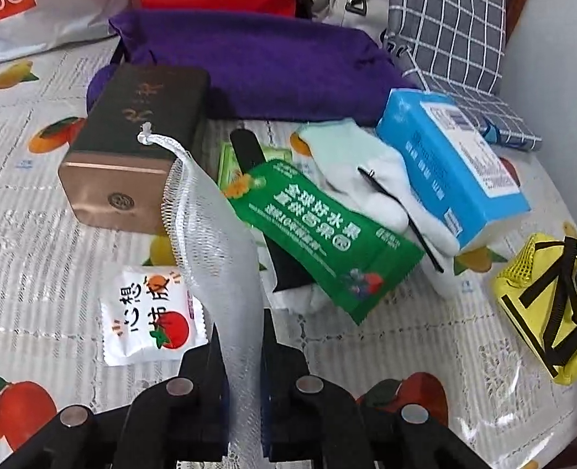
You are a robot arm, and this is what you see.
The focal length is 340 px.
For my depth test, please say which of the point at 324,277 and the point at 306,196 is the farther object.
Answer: The point at 306,196
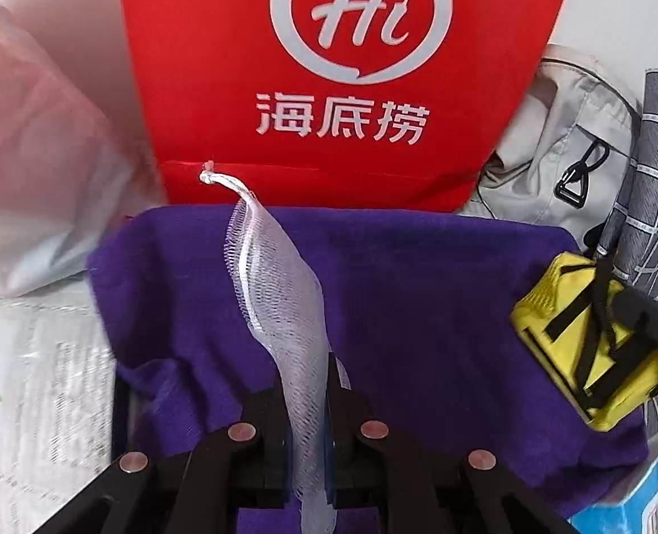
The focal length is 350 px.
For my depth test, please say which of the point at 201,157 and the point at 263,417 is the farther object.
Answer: The point at 201,157
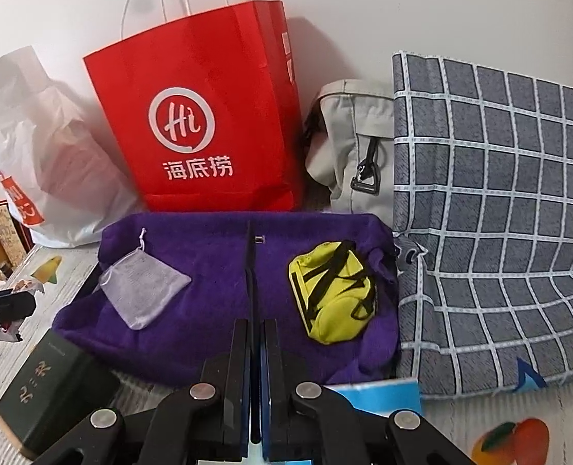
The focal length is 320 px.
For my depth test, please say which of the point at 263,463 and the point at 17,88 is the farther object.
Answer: The point at 17,88
